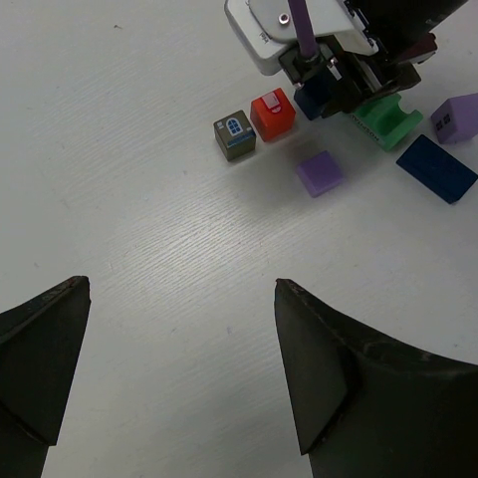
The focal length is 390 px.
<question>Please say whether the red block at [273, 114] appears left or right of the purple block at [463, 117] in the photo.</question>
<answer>left</answer>
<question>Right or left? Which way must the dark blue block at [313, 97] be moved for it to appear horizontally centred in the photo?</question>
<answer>left</answer>
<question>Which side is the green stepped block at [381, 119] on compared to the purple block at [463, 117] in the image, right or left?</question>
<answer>left</answer>
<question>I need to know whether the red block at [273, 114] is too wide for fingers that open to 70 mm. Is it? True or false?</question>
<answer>false</answer>
